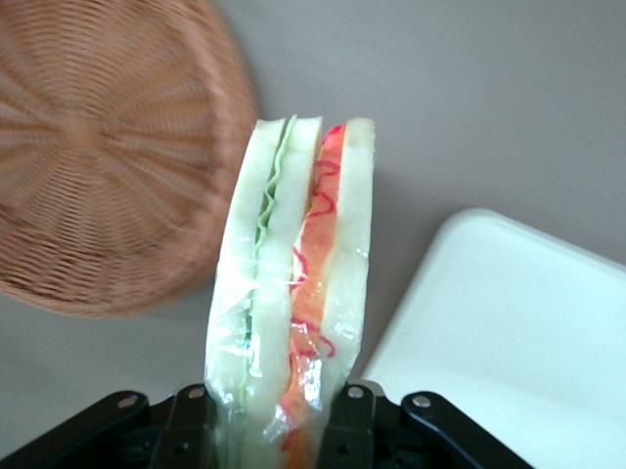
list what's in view wrapped sandwich, round wicker basket, white tray or board, black gripper, grey surface
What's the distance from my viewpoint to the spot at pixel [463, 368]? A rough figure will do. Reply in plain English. It's about 37 centimetres away.
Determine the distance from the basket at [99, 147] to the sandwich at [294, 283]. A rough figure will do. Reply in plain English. About 28 centimetres.
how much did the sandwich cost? can't tell from the photo
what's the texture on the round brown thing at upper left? It has a woven wicker texture, with strands radiating out from the center.
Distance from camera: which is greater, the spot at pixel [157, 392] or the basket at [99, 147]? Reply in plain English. It's the spot at pixel [157, 392].
